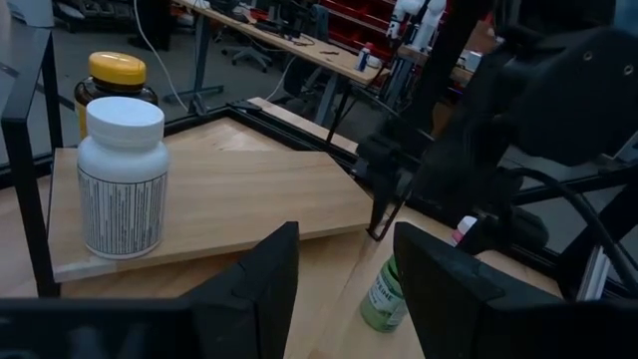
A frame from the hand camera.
If you put the white cap at pixel (125, 120) next to the white bottle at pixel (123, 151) on a table, which would be longer?
The white bottle.
To be placed on the yellow cap at pixel (116, 68), does the white bottle have to go down or up in the frame?
Up.
If the white cap at pixel (125, 120) marks the destination, how far should the white bottle at pixel (123, 151) travel left/right, up/down and forward/back as the camera sees it?
Right: 1 cm, up: 2 cm, back: 1 cm.
In this wrist photo, which way must the yellow cap at pixel (116, 68) be shifted sideways to sit at the horizontal centre?
Right.
